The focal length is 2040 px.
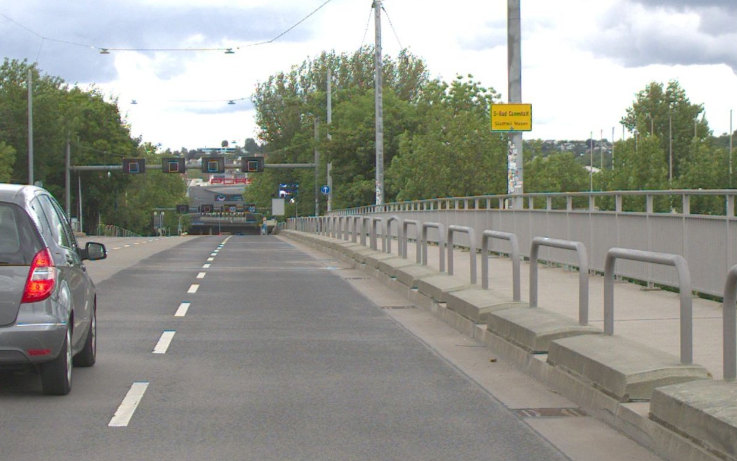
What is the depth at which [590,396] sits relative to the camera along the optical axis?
14910mm

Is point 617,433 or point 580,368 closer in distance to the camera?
point 617,433

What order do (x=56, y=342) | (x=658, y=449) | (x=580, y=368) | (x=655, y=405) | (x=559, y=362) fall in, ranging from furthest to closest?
(x=559, y=362)
(x=580, y=368)
(x=56, y=342)
(x=655, y=405)
(x=658, y=449)

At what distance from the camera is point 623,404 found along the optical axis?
13.8 metres

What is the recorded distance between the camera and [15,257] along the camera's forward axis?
14178 millimetres

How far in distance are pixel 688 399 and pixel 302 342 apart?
29.1 feet

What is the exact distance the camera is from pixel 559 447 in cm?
1280

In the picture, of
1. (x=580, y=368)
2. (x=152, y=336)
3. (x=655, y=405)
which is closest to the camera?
(x=655, y=405)

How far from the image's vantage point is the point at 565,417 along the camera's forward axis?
564 inches

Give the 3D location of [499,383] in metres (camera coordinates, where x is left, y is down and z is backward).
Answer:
(-1.09, 1.27, -17.06)

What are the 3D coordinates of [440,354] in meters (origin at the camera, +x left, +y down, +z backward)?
(-0.71, 1.22, -20.28)

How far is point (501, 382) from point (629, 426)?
404cm

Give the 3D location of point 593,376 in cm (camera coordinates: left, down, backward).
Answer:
(-165, 107, -1502)

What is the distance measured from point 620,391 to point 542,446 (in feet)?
4.07

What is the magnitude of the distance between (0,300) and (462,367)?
601 centimetres

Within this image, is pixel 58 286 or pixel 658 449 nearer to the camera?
pixel 658 449

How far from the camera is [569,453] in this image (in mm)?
12370

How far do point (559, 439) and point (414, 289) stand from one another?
18859 mm

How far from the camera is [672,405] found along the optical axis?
12.5 meters

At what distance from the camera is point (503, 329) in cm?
2119

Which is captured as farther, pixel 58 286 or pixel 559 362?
pixel 559 362

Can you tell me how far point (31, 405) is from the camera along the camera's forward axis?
14836 millimetres

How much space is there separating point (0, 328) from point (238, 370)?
457 centimetres
